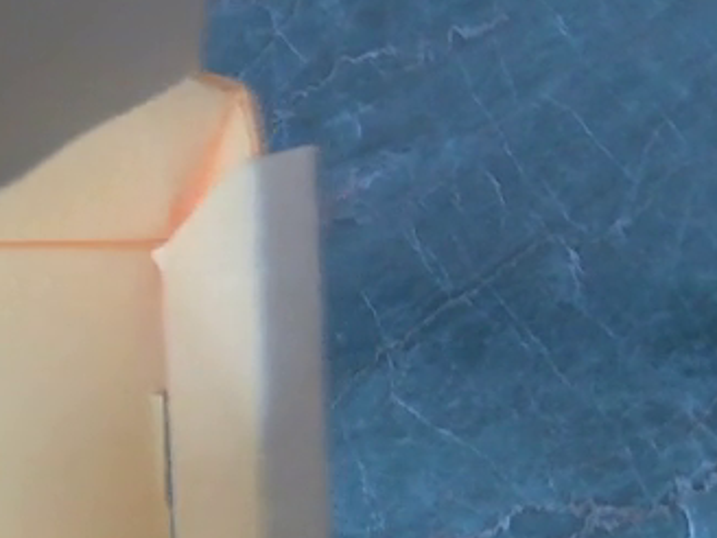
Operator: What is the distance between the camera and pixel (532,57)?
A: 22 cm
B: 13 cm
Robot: A
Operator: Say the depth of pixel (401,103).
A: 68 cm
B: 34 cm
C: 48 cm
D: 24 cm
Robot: D
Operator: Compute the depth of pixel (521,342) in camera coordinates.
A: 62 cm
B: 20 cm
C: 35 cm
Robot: B
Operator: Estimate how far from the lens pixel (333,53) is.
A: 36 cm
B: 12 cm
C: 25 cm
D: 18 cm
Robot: C
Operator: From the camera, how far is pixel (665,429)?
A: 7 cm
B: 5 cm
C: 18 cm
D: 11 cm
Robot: C
